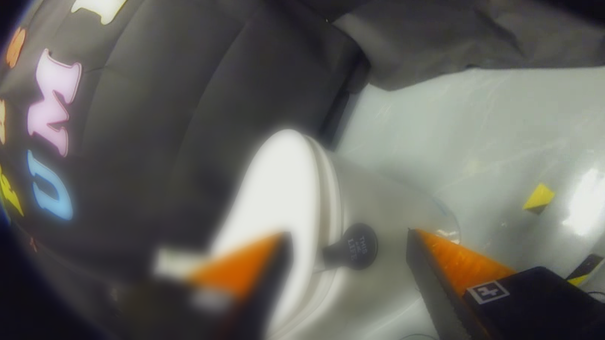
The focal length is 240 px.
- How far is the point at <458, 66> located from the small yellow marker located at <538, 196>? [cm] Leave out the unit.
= 47
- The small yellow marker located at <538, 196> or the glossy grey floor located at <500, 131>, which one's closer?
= small yellow marker
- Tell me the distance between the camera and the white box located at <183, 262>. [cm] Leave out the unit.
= 54
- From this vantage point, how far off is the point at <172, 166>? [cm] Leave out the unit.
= 74
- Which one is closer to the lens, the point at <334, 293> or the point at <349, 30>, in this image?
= point at <334, 293>
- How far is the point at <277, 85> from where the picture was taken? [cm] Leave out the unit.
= 77
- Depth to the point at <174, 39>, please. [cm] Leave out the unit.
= 57
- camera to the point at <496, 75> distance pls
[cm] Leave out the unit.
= 43
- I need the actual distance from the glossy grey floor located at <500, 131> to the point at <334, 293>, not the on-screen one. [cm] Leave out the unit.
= 52
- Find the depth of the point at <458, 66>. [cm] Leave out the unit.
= 53
